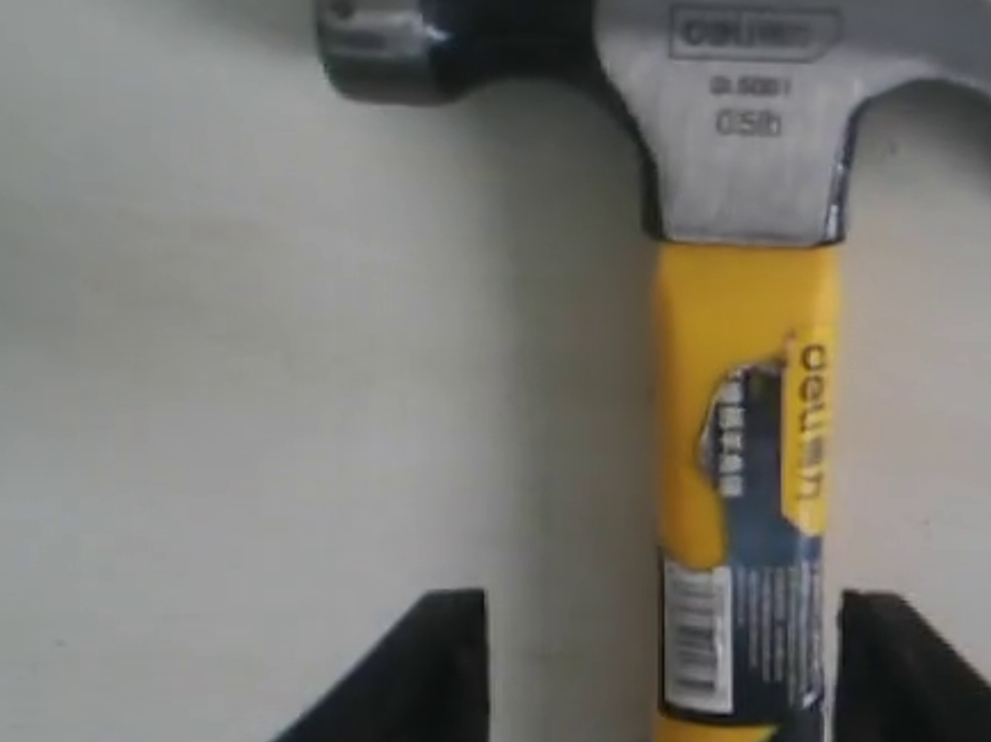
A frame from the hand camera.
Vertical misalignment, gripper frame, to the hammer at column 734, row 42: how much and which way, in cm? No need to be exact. Up 6 cm.
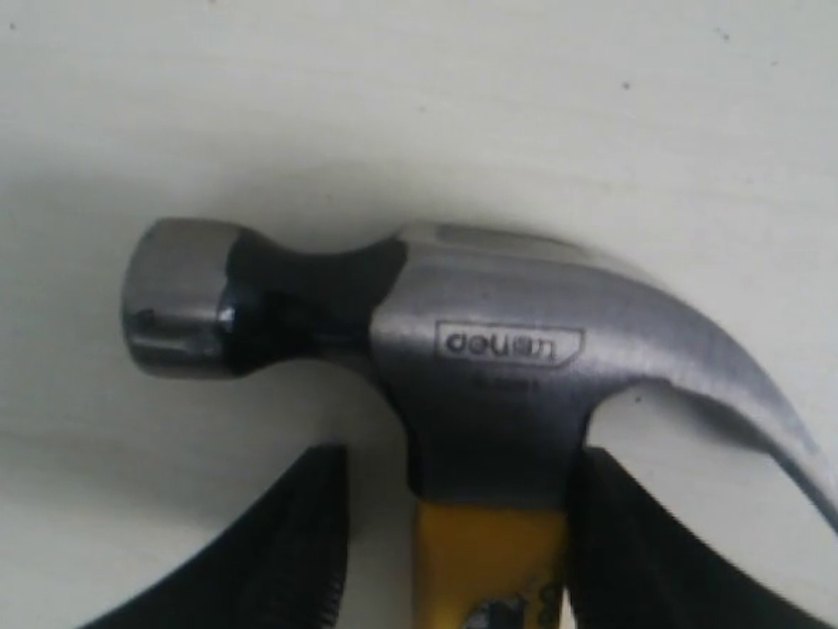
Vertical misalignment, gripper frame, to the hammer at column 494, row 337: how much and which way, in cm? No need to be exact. Up 4 cm.
